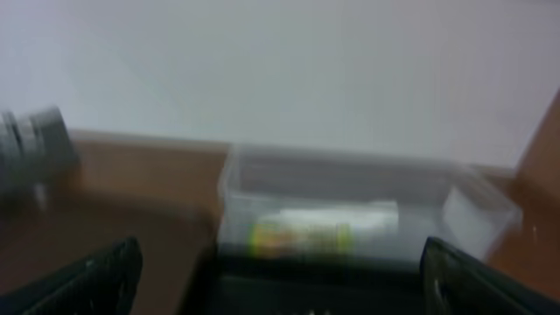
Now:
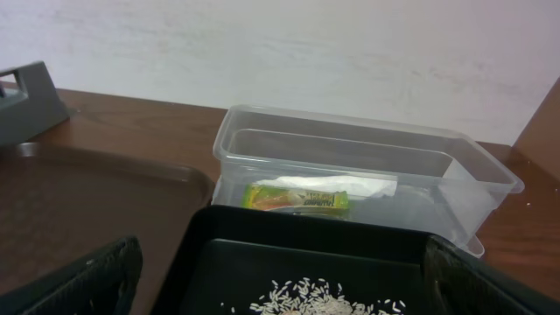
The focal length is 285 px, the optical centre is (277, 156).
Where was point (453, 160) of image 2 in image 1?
[453, 189]
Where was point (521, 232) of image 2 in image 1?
[531, 259]
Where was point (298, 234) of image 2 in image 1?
[304, 268]
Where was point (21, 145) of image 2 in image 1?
[35, 187]
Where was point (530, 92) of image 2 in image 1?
[525, 117]
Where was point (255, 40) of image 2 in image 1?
[256, 79]
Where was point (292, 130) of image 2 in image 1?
[294, 164]
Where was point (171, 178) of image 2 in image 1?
[178, 215]
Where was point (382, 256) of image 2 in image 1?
[389, 289]
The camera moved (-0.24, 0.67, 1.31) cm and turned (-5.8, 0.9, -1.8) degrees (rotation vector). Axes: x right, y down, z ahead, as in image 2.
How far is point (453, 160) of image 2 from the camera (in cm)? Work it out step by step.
Match in image 1: (453, 189)
Lens distortion: small
Without the rotation = (453, 189) rotated by (5.8, -0.9, 1.8) degrees = (445, 165)
Parallax in x = 445 − 453 = -8 px, too small to triangulate
Depth ≈ 38.6 cm
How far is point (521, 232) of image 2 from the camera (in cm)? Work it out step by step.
Match in image 1: (531, 259)
Lens distortion: small
Without the rotation = (531, 259) rotated by (5.8, -0.9, 1.8) degrees = (513, 234)
Parallax in x = 513 − 521 = -8 px, too small to triangulate
Depth ≈ 39.0 cm
